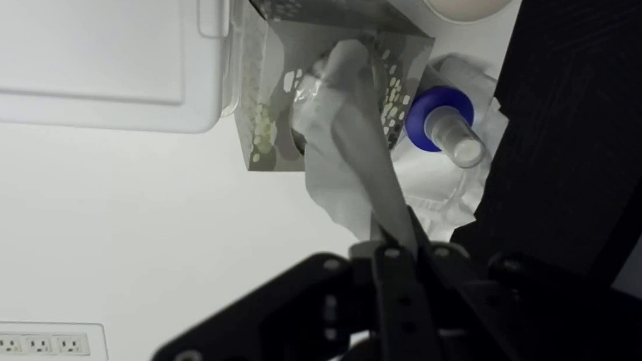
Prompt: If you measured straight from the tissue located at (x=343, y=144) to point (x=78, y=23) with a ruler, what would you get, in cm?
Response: 21.0

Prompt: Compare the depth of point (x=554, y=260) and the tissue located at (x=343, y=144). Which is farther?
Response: point (x=554, y=260)

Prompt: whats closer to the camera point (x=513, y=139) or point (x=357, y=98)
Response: point (x=357, y=98)

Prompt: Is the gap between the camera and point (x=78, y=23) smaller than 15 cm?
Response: No

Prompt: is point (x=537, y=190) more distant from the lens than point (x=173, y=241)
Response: Yes

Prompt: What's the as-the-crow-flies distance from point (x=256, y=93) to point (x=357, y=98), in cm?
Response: 14.1

